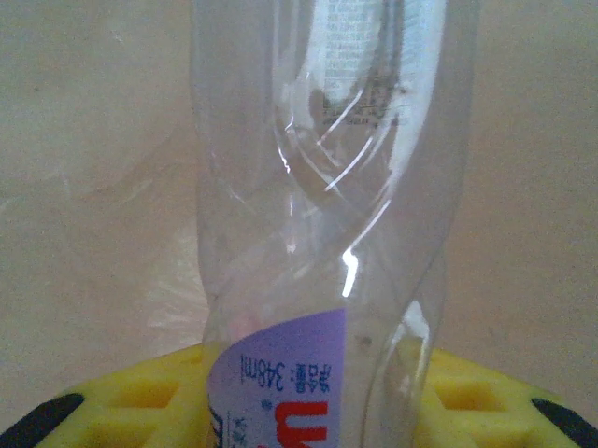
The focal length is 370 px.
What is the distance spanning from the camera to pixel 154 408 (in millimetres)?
60

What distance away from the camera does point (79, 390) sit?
65mm

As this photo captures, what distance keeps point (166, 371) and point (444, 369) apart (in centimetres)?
5.5

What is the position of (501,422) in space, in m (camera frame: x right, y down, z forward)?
(0.032, 0.031, 0.056)

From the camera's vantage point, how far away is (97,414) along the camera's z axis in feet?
0.187

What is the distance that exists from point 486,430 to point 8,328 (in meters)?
0.156

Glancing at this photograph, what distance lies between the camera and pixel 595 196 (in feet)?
0.405

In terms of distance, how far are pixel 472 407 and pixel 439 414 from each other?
1.2 centimetres

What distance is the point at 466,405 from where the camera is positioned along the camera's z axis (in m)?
0.067

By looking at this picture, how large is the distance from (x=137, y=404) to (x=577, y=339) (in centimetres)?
15.0

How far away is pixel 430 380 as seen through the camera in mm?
69

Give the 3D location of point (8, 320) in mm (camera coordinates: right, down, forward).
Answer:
(-107, 36, 133)

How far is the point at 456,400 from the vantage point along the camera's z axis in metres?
0.068

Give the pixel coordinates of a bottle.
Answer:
(318,233)

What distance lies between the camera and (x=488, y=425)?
56mm
